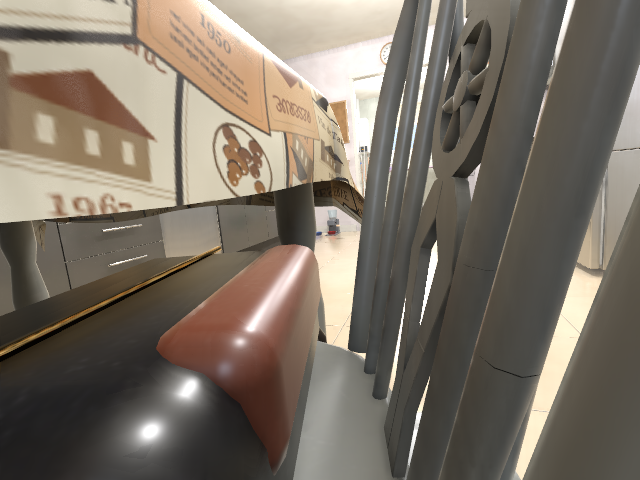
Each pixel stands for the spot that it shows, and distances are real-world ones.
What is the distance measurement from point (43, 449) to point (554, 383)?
120.5 centimetres

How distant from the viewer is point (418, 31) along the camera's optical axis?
293 mm

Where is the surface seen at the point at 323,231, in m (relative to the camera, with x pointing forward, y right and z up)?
(4.712, 0.051, 0.123)

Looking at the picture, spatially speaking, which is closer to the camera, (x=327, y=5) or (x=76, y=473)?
(x=76, y=473)

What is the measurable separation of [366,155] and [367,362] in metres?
7.12

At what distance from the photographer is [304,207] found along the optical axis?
0.44m

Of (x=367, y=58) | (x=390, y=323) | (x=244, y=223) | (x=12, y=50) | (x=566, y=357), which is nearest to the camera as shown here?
(x=12, y=50)

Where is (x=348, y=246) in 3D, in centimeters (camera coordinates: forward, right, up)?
(345.5, 30.2, -6.9)

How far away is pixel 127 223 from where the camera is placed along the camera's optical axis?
1828 millimetres

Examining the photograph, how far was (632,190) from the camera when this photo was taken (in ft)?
5.62

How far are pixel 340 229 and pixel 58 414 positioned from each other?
4.55m

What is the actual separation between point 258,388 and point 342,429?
0.525 ft

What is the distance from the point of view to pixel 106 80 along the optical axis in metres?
0.14

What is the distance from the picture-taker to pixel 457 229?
0.16 meters

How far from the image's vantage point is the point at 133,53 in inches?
6.01

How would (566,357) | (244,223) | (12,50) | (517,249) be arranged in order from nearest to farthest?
(517,249)
(12,50)
(566,357)
(244,223)

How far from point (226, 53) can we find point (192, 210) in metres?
2.29

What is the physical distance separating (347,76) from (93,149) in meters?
4.65

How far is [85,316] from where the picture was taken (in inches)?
6.42

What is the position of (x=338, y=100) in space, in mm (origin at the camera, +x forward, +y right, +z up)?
(4344, 246, 1857)

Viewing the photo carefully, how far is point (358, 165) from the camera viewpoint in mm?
4407

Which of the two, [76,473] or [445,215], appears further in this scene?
[445,215]
